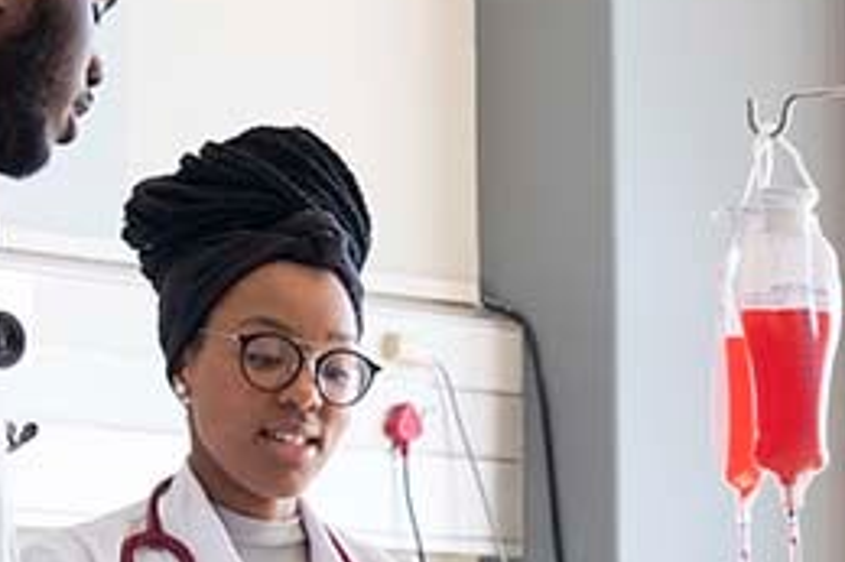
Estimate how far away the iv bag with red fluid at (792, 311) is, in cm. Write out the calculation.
Edge pixels: (785, 139), (785, 488)
True size ≈ 34.0 cm
Size in pixels = 488 - 139 = 349 px
Focal length ≈ 3220 px
Depth = focal length · true size / size in pixels = 3220 · 34.0 / 349 = 313.7 cm
